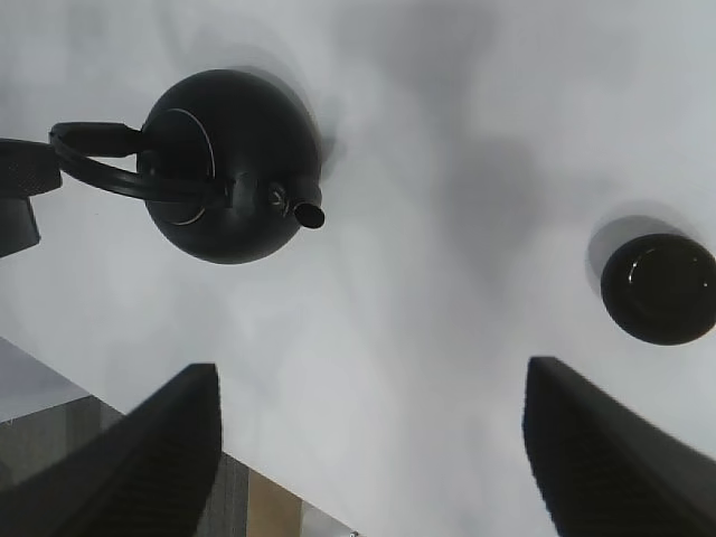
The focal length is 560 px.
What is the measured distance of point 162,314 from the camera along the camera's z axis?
0.488m

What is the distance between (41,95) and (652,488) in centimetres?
62.7

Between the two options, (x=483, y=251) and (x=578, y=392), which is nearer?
(x=578, y=392)

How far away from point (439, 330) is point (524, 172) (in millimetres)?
111

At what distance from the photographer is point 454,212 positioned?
349 millimetres

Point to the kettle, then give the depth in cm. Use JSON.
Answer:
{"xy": [229, 168], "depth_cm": 32.4}

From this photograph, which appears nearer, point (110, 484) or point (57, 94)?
point (110, 484)

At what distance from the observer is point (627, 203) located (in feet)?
0.966

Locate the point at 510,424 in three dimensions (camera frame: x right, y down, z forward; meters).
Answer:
(0.091, 0.105, 0.336)

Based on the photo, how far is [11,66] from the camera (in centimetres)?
58.8

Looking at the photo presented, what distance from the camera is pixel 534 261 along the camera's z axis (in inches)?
12.78

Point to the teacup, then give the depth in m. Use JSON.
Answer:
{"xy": [659, 286], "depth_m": 0.274}

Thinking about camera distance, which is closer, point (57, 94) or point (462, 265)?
point (462, 265)

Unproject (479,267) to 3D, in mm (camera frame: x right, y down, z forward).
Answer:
(74, 11, 343)

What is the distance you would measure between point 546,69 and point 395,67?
9.6 centimetres

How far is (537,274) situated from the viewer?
1.062 ft

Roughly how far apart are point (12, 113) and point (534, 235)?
1.791 feet

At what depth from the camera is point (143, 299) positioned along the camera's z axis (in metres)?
0.503

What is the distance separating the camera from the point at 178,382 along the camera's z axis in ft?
0.347
